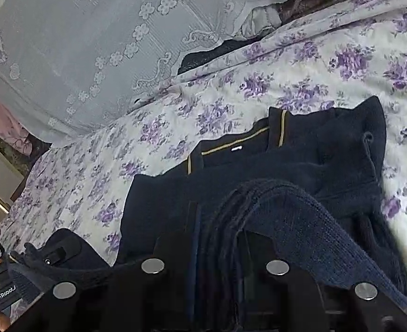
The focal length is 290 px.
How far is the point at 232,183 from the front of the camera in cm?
32.1

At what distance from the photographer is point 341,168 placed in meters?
0.232

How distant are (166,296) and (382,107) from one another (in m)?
0.287

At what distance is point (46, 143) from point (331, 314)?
1383 millimetres

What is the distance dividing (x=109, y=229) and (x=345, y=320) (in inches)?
16.67

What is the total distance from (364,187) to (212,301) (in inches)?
6.34

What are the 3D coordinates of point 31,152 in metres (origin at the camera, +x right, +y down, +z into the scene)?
(-1.018, -0.054, 1.473)

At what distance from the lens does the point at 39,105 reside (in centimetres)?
96.6

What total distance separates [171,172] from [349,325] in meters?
0.377

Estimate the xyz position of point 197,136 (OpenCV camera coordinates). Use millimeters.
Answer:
(-11, -48, 480)

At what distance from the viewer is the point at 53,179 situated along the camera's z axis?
3.003 ft

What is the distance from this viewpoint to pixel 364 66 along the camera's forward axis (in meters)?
0.302

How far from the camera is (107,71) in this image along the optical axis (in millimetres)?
788

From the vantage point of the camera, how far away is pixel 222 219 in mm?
127

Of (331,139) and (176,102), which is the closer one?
(331,139)

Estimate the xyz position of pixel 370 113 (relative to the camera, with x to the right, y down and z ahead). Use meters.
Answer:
(0.165, -0.048, 0.245)

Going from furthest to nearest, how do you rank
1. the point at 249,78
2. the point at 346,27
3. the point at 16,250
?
1. the point at 16,250
2. the point at 249,78
3. the point at 346,27

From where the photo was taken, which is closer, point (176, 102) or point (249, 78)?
point (249, 78)

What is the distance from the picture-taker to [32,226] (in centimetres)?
72.5

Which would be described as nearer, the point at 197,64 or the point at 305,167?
the point at 305,167

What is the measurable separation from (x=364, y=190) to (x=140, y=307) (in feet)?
0.639

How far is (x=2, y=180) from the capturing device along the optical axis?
154.4 centimetres

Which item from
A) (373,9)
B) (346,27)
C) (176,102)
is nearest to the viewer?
(373,9)
